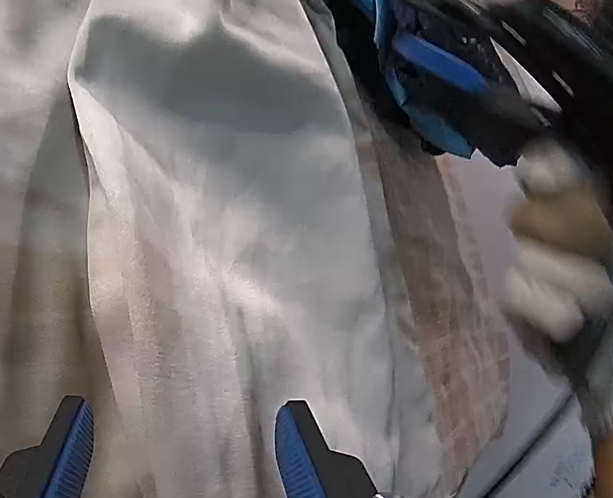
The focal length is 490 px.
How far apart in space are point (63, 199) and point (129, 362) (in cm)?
5.5

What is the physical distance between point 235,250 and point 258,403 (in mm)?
58

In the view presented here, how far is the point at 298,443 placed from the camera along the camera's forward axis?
0.10 meters

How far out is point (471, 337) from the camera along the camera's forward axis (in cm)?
52.9

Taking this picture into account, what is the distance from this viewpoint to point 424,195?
0.52 meters

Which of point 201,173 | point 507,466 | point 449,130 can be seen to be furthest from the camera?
point 507,466

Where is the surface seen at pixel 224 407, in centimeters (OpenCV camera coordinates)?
(-2.4, 4.9, 14.6)

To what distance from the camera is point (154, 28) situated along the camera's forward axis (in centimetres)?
16.5

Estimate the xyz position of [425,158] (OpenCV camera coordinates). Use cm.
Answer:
(14.5, -10.7, 56.6)

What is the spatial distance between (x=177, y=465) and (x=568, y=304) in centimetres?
20.5

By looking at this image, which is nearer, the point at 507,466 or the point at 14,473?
the point at 14,473

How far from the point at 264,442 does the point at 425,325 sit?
276 mm

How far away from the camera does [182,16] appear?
6.77 inches

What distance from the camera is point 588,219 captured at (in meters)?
0.22

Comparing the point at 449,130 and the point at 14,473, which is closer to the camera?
the point at 14,473

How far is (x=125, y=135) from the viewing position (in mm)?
155

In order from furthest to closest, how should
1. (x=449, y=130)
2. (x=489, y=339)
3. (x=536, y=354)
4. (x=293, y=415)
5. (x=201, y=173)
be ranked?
(x=489, y=339) → (x=449, y=130) → (x=536, y=354) → (x=201, y=173) → (x=293, y=415)

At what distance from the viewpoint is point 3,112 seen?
12.1 cm

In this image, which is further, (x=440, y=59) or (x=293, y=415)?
(x=440, y=59)

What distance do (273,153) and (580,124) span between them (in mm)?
153

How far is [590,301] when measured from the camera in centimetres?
22.3

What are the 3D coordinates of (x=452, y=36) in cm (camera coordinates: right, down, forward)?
(12.4, -16.8, 35.5)

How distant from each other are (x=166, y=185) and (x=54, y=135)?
43 millimetres
